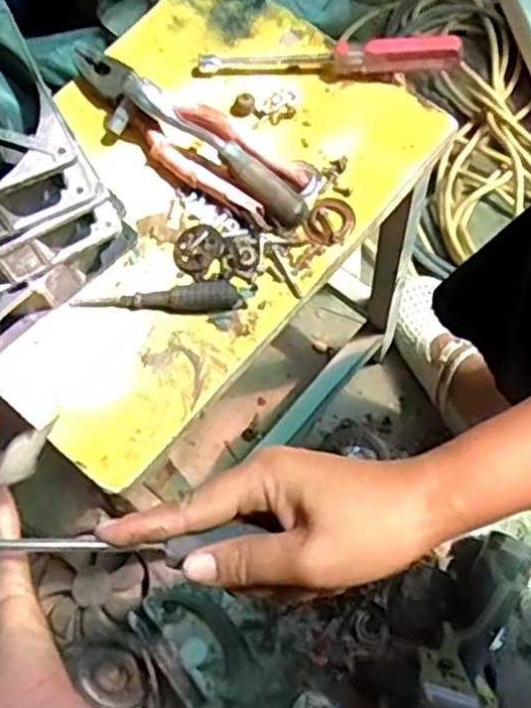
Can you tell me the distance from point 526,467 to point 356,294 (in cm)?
47.6

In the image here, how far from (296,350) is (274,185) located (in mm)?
453

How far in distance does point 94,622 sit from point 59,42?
69.0cm

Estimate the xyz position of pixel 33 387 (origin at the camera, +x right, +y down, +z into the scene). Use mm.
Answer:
(-139, 20, 473)

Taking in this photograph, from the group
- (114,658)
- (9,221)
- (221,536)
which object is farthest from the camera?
(114,658)

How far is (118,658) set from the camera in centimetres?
76.2

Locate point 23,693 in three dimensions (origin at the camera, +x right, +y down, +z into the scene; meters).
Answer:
(-0.100, 0.140, 0.326)

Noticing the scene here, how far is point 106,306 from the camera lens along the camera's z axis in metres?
0.489

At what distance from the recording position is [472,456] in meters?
0.359

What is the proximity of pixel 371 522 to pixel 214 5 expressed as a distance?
0.398 metres

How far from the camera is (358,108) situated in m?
0.527

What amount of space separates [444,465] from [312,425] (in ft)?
1.751

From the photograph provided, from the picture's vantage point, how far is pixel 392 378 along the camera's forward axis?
912mm

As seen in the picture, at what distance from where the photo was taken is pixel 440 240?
941 millimetres

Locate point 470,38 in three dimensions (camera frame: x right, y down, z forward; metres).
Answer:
(0.281, -0.434, 1.060)

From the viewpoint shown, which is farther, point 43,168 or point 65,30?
point 65,30

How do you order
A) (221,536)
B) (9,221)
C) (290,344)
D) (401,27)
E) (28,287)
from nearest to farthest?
(221,536) < (9,221) < (28,287) < (290,344) < (401,27)

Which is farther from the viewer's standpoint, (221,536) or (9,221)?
(9,221)

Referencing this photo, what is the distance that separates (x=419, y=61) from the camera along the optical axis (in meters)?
0.521

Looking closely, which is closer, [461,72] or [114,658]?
[114,658]

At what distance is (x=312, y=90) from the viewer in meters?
0.535

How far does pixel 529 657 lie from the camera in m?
0.787

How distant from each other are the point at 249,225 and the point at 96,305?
109 mm
